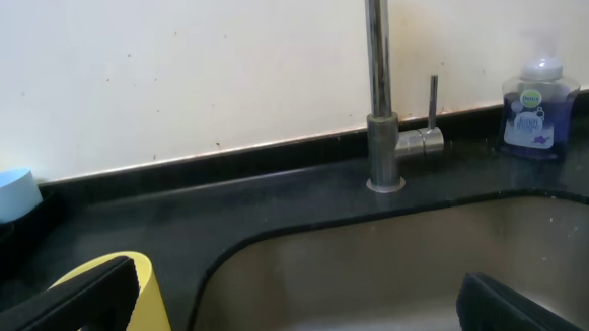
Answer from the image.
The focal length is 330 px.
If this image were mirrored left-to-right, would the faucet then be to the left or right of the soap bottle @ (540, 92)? right
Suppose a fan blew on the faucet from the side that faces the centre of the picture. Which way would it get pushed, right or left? right
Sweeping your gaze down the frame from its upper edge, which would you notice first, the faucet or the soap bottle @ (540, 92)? the soap bottle
